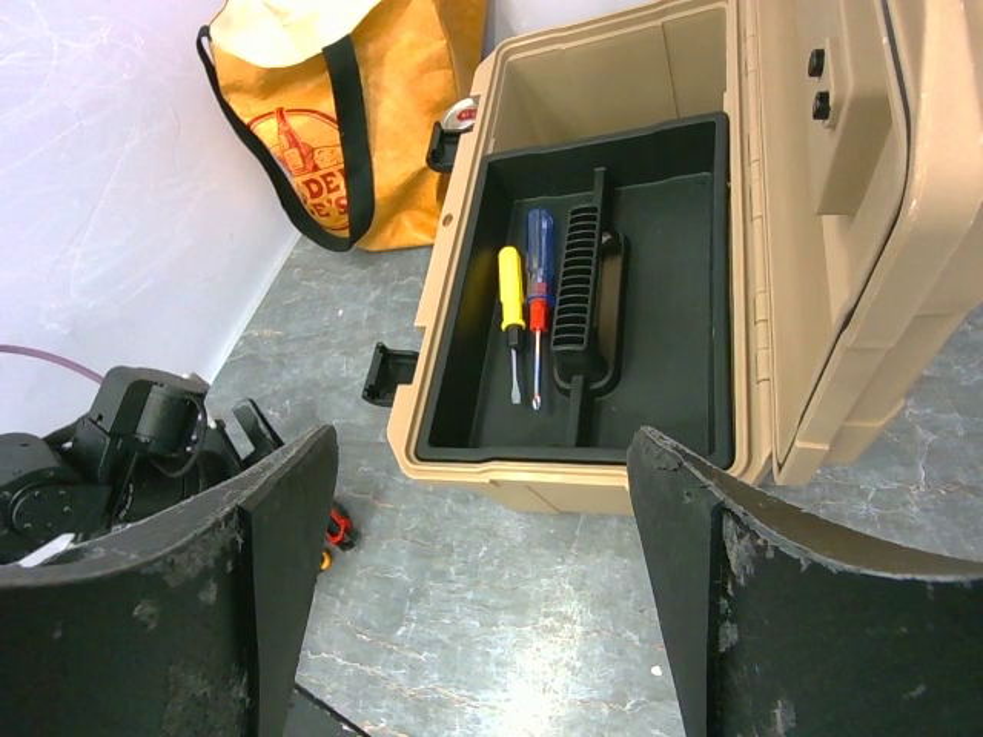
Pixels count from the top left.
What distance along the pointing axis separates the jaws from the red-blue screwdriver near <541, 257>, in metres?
The red-blue screwdriver near <541, 257> is 0.302 m ahead.

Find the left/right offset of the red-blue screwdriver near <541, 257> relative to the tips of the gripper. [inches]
I'd say 1.9 in to the right.

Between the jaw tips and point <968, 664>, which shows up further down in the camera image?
In the camera image, point <968, 664> appears further down.

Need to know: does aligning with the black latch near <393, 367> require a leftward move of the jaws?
Yes.

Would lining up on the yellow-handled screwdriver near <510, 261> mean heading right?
Yes.

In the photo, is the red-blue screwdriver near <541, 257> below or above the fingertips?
In the photo, the red-blue screwdriver near <541, 257> is above the fingertips.

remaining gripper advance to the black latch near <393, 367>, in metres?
About 0.242 m.

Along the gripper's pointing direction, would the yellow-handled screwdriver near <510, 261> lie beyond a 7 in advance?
Yes.

